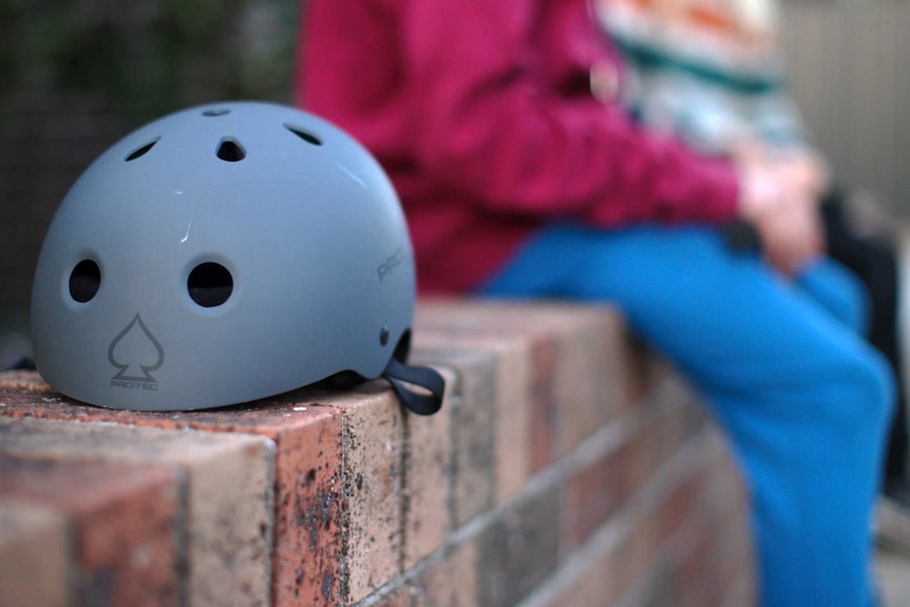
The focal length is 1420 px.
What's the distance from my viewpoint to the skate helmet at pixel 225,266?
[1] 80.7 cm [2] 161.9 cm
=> 1
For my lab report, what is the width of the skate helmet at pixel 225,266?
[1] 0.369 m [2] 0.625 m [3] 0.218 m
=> 3
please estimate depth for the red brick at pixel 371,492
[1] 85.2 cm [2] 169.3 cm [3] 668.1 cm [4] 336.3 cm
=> 1
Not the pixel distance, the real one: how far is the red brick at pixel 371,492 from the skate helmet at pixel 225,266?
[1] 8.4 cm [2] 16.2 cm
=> 2
